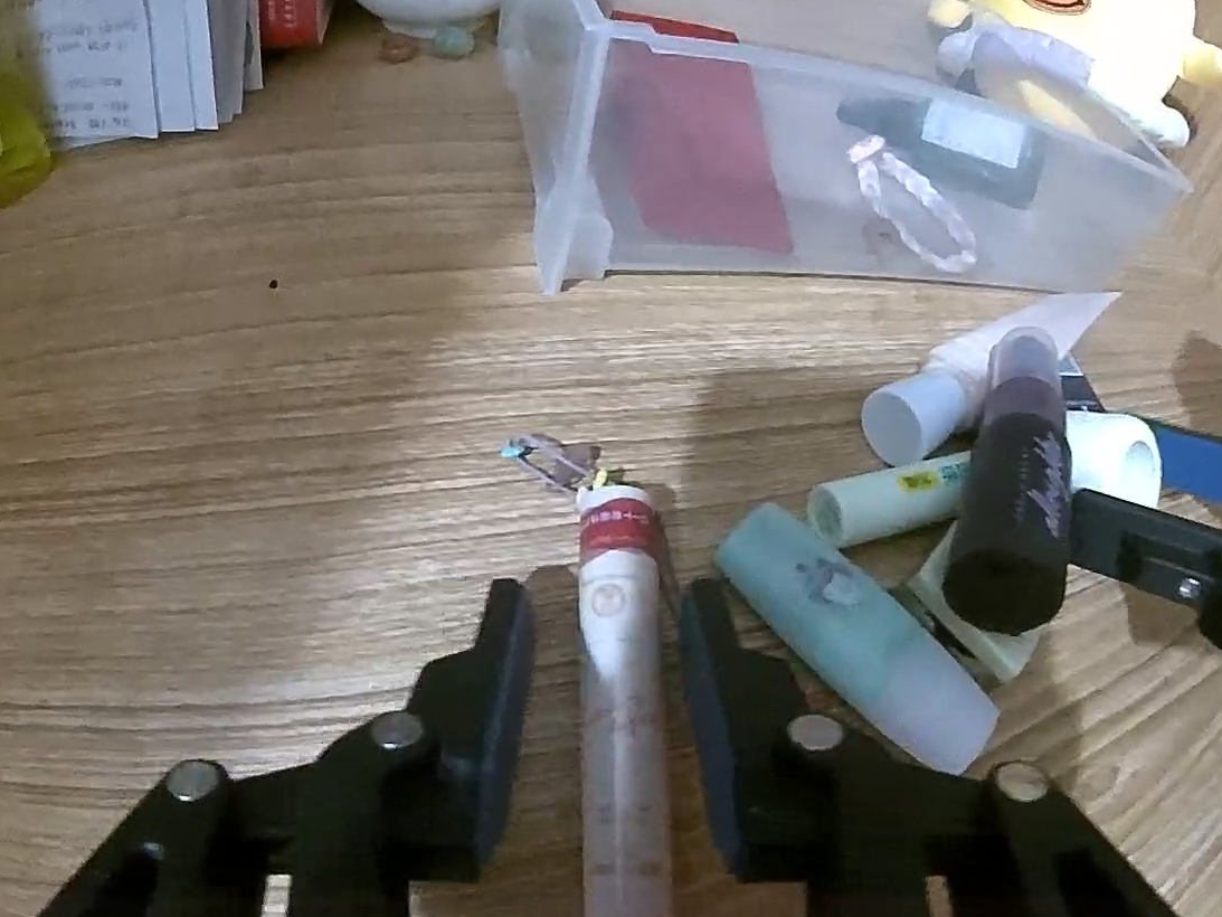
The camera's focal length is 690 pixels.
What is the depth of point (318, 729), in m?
0.111
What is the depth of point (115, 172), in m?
0.195
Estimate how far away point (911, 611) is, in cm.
13.9
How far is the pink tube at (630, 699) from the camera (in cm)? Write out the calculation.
Actual size ≈ 1.4 cm
Edge pixels: (581, 701), (664, 699)
Size in pixels = sqrt((664 - 581)^2 + (701 - 699)^2) = 83 px
Distance = focal length * actual size / size in pixels = 690 * 1.4 / 83 = 11.6 cm
